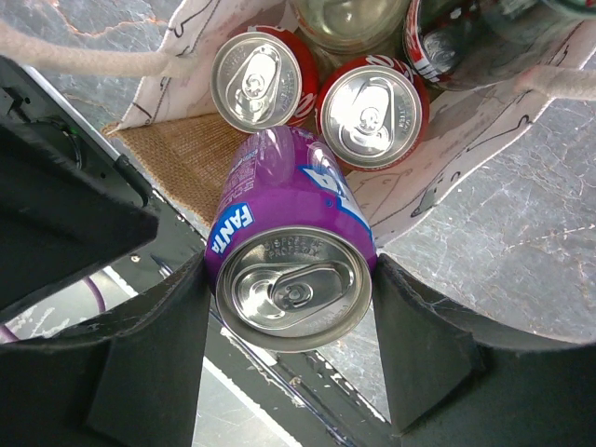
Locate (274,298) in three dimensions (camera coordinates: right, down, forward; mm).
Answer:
(-8, 25, 124)

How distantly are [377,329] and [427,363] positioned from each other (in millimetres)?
55

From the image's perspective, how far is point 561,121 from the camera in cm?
27.7

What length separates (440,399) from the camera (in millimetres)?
74

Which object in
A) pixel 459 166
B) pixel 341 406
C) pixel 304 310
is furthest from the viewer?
pixel 341 406

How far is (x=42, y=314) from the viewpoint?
464mm

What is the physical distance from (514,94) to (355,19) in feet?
0.27

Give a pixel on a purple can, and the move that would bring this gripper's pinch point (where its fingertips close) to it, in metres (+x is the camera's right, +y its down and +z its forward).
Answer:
(280, 201), offset (-0.004, -0.024, -0.032)

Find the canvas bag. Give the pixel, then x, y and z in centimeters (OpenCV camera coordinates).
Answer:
(186, 158), at (-6.5, -3.9, 21.2)

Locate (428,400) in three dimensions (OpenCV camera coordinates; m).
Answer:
(0.029, 0.040, 0.081)

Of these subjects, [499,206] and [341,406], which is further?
[341,406]

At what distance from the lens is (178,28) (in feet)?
0.56

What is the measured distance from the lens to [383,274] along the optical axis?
0.12 metres

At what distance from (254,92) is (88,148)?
0.804 feet

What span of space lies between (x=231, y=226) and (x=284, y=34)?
130 millimetres

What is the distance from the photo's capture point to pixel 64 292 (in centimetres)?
44.4

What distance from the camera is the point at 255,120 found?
0.695 ft

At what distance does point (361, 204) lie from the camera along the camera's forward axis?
23.5 centimetres

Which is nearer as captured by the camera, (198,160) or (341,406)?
(198,160)
